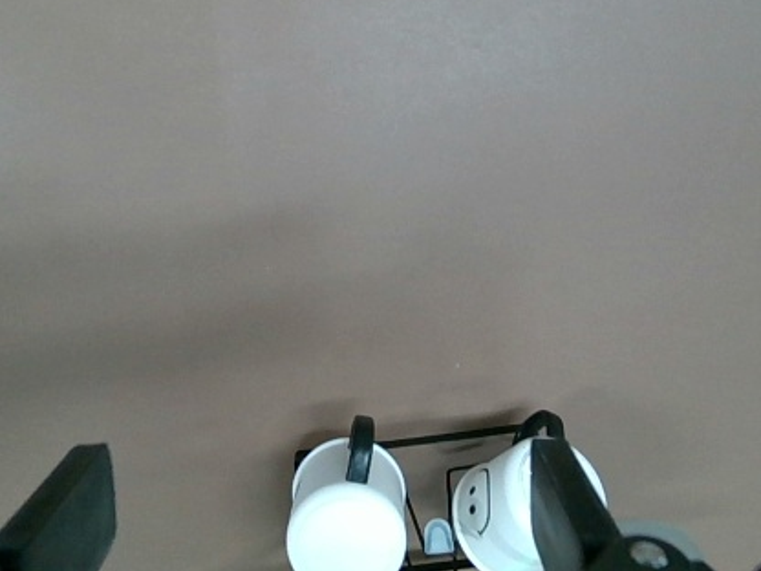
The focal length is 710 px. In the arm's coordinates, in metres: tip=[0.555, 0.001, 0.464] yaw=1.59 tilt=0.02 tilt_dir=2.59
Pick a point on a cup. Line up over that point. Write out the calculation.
Cup: pixel (348, 522)
Going straight down, the gripper lands at: (347, 211)
Error right in the picture ≈ 0.000 m
Error up in the picture ≈ -0.208 m
Picture right, in the arm's axes = (cos(yaw), sin(yaw)) = (cos(1.59), sin(1.59)) = (-0.019, 1.000)
Picture up, in the arm's axes = (-sin(yaw), cos(yaw)) = (-1.000, -0.019)
Move = error right × picture right + error up × picture up = 0.000 × (-0.019, 1.000) + (-0.208) × (-1.000, -0.019) = (0.208, 0.004) m
New position = tip + move = (0.555, 0.001) + (0.208, 0.004) = (0.763, 0.005) m
Distance to move = √(0.208² + 0.004²) = 0.208 m
Lined up before moving (within 0.02 m)? 0.208 ≥ 0.02, so no
